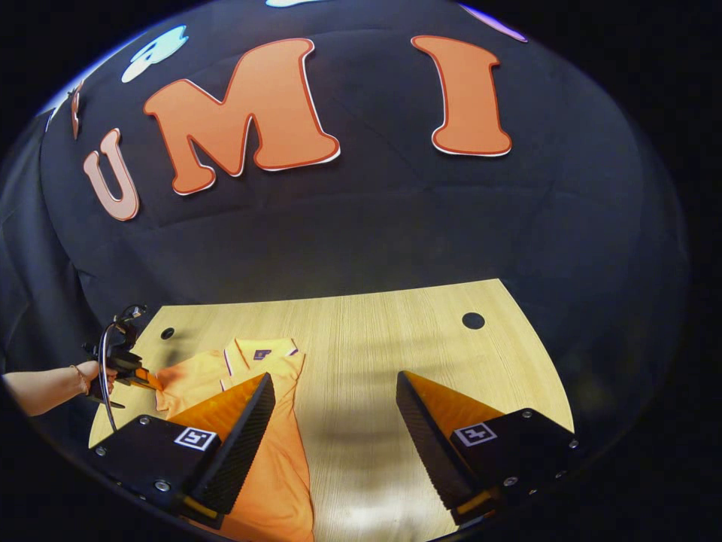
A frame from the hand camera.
**Check if the spot at 377,219 is closer to camera than the spot at 356,151. True or false?**
False

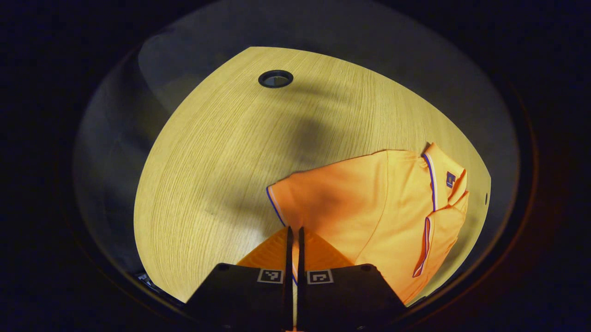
**Check if the spot at 406,121 is closer to camera than the orange shirt seen at 369,207. True or false?**
False

